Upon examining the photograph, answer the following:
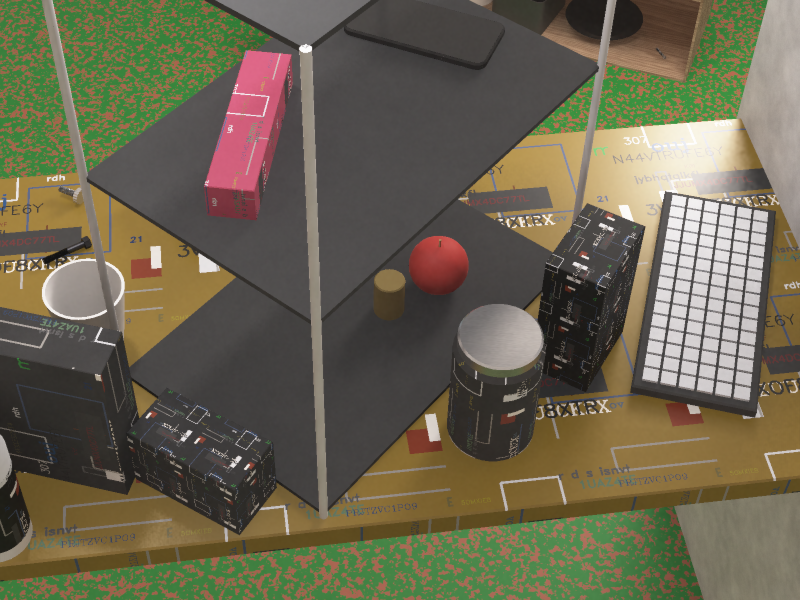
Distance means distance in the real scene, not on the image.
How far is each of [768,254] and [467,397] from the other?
45.3 cm

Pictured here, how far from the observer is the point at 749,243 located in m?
1.604

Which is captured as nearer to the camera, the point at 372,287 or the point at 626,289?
the point at 626,289

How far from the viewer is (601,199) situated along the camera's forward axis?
5.466 feet

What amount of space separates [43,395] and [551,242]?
621 millimetres

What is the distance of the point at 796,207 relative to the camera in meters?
1.617

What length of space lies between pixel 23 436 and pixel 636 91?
1.830m

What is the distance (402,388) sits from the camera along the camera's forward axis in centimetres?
146.8

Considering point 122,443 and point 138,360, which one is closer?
point 122,443

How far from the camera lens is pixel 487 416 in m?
1.354

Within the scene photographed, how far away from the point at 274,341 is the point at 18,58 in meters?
1.633

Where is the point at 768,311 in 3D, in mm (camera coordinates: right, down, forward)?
(407, 13, 1555)

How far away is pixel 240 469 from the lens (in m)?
1.309

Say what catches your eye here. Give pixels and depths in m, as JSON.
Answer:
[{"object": "phone", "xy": [429, 31], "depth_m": 1.393}, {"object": "bolt", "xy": [68, 250], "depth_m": 1.582}]

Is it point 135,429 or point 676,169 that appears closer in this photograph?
point 135,429

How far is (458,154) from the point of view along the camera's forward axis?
1.289 meters

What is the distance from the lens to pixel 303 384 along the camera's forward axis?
1.468 meters

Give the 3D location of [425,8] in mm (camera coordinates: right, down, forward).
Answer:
(26, -294, 1418)
